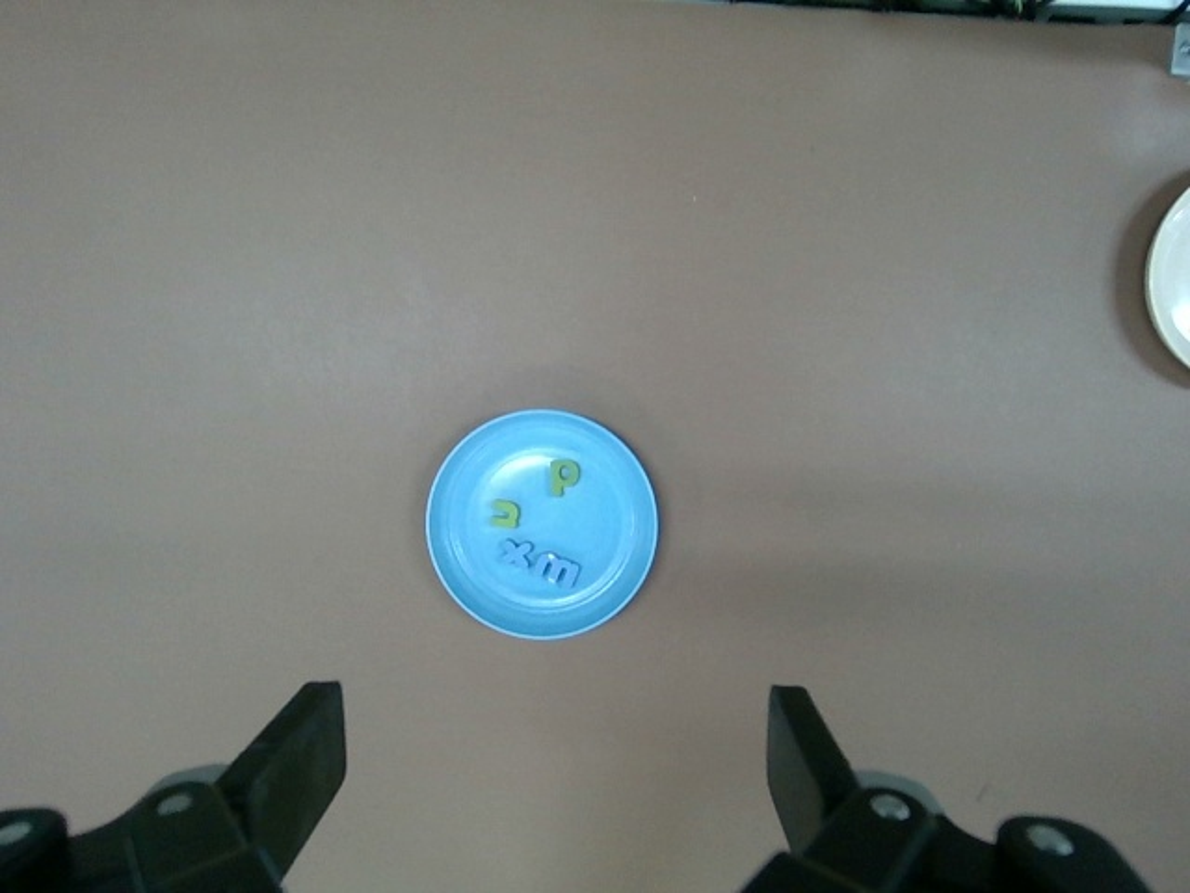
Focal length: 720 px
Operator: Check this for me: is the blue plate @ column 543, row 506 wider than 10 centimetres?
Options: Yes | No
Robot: Yes
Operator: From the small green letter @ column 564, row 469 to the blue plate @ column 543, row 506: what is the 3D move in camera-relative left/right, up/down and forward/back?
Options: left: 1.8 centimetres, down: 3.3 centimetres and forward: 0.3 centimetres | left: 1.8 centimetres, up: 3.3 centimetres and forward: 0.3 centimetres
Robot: left: 1.8 centimetres, down: 3.3 centimetres and forward: 0.3 centimetres
